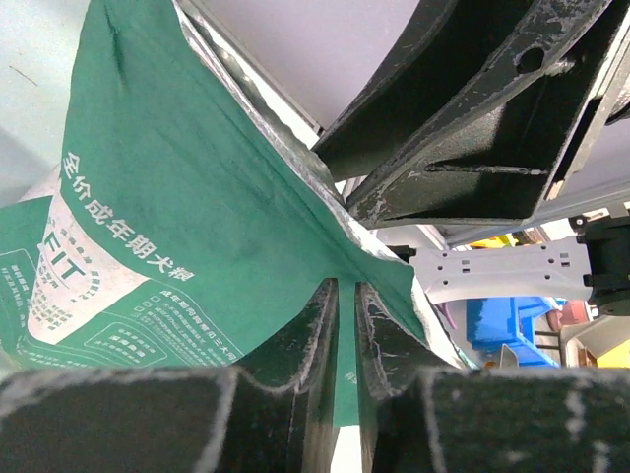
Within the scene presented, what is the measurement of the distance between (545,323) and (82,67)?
121.38 inches

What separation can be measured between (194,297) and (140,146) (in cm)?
6.1

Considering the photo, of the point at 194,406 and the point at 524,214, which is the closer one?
the point at 194,406

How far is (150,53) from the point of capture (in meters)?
0.127

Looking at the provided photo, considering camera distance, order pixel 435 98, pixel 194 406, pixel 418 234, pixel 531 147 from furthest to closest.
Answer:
pixel 418 234 > pixel 435 98 > pixel 531 147 > pixel 194 406

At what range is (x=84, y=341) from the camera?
201 millimetres

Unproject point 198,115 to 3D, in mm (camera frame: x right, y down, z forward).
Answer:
(-35, -37, 132)

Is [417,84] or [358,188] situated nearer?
[358,188]

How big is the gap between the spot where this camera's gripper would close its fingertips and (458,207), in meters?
0.058

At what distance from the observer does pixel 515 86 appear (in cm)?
12.9

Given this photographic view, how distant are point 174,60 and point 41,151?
0.365 metres

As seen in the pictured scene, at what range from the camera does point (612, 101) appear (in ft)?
0.490

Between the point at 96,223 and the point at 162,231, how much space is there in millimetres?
24

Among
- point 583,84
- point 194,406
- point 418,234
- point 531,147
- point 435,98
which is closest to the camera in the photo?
point 194,406

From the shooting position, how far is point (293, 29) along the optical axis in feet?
2.096

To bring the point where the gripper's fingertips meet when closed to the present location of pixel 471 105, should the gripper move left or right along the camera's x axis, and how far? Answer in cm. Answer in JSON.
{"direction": "right", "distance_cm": 4.2}

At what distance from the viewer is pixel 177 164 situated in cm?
14.0

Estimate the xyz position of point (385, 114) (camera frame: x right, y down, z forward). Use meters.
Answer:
(0.029, -0.051, 0.174)

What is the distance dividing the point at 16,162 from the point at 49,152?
2.9 cm

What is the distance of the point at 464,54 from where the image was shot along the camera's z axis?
0.560 ft

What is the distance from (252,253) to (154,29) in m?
0.075

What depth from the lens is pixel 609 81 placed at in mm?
139

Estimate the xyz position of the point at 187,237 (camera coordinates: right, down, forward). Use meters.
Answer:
(-0.045, 0.001, 0.154)

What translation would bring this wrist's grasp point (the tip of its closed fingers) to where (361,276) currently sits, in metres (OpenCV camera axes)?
(0.007, -0.004, -0.001)

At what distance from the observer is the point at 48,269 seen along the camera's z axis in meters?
0.176

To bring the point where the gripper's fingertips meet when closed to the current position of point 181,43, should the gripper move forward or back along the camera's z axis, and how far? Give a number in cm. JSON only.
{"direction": "back", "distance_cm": 2.9}

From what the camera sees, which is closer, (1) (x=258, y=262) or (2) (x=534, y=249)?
(1) (x=258, y=262)
